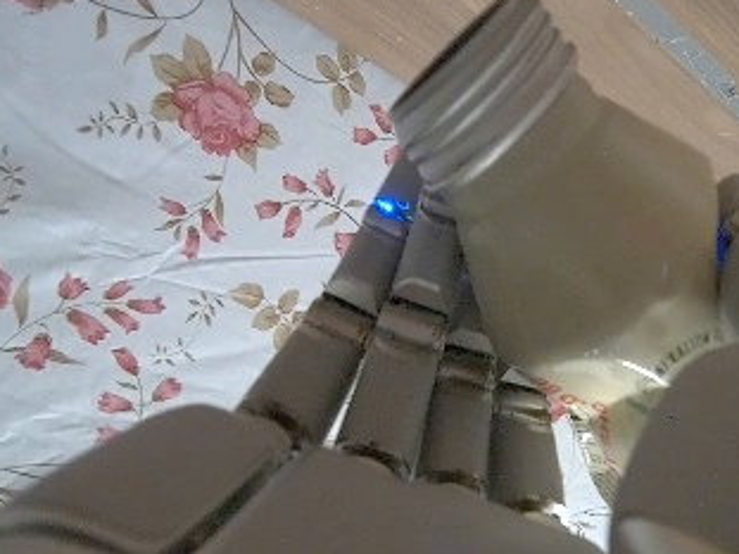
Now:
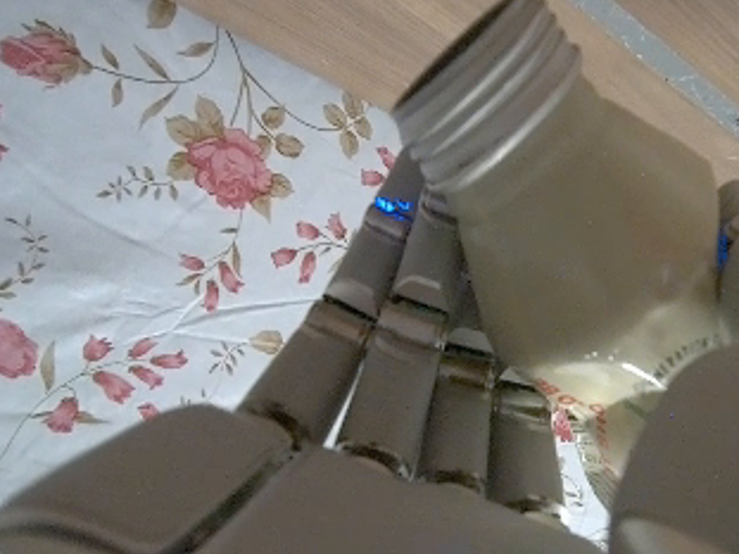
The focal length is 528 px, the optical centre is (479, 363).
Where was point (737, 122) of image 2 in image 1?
[729, 93]
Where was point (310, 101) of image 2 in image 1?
[302, 49]
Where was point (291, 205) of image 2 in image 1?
[278, 157]
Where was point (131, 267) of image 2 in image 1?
[110, 207]
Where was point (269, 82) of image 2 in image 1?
[261, 26]
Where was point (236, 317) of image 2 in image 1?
[216, 267]
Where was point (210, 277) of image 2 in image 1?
[191, 223]
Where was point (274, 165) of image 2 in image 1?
[262, 113]
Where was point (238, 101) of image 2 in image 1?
[228, 43]
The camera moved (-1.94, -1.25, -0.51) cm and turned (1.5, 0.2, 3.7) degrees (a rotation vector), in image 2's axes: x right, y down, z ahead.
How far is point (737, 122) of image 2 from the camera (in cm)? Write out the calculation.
In image 1: (729, 93)
Lens distortion: small, but non-square pixels can throw off triangulation
Depth by eye ≈ 31.6 cm
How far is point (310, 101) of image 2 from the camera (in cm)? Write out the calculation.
In image 1: (302, 49)
Lens distortion: small, but non-square pixels can throw off triangulation
Depth by eye ≈ 44.5 cm
